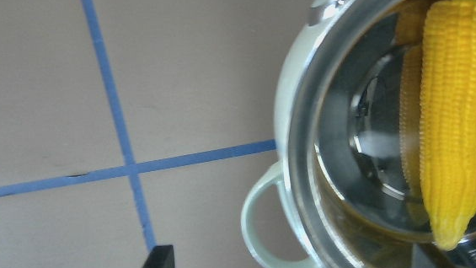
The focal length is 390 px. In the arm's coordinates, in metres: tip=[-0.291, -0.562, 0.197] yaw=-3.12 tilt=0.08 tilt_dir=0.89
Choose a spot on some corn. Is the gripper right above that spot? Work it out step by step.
Corn: pixel (466, 27)
Where the gripper would land: (287, 191)
Error right in the picture ≈ 0.110 m
Error up in the picture ≈ 0.095 m
Picture right, in the arm's axes = (cos(yaw), sin(yaw)) = (cos(-3.12), sin(-3.12)) = (-1.000, -0.022)
Picture up, in the arm's axes = (-sin(yaw), cos(yaw)) = (0.022, -1.000)
Move = error right × picture right + error up × picture up = 0.110 × (-1.000, -0.022) + 0.095 × (0.022, -1.000) = (-0.108, -0.097) m
Target = tip + move = (-0.291, -0.562) + (-0.108, -0.097) = (-0.399, -0.659) m
Distance to move = √((-0.108)² + (-0.097)²) = 0.145 m
Lined up (within 0.02 m)? 0.145 ≥ 0.02, so no
